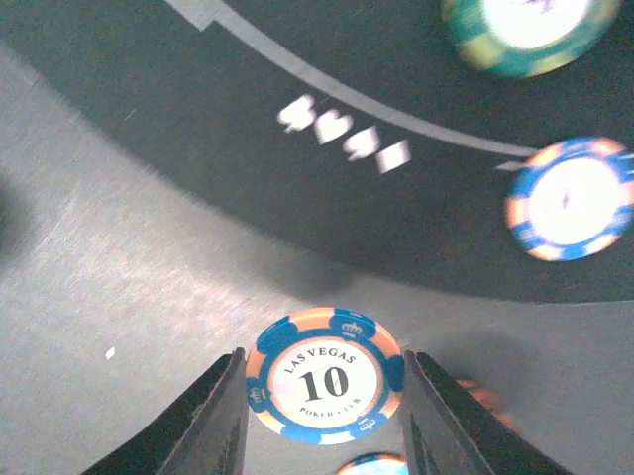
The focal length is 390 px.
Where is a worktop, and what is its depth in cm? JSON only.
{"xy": [118, 297], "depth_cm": 13.4}
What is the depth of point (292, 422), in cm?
9.3
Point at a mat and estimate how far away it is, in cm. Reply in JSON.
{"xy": [416, 223], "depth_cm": 12.8}
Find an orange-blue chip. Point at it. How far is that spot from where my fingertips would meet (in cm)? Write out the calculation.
Where the fingertips would meet: at (324, 373), depth ≈ 9.6 cm
Orange-blue chip: at (324, 377), depth ≈ 8.9 cm
Ahead = object depth - fingertip depth = 8.9 - 9.6 = -0.7 cm
Right of the fingertips ≈ 0.0 cm
Down from the fingertips ≈ -0.1 cm
Total distance = √(ahead² + right² + down²) = √((-0.7)² + 0.0² + (-0.1)²) = 0.7 cm
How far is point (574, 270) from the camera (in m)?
0.134
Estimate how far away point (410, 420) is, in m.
0.067
